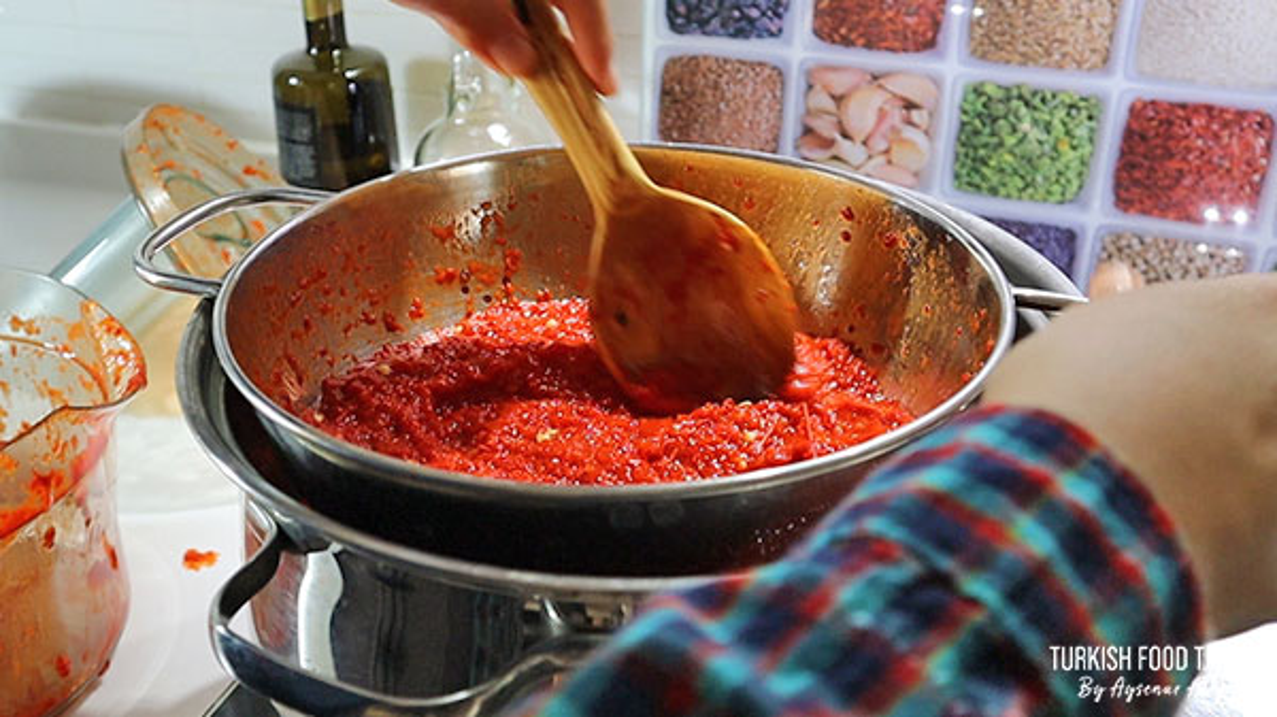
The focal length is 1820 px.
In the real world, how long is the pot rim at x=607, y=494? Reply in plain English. close to 0.264 m
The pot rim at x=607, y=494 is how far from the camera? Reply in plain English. 0.601 m or so.
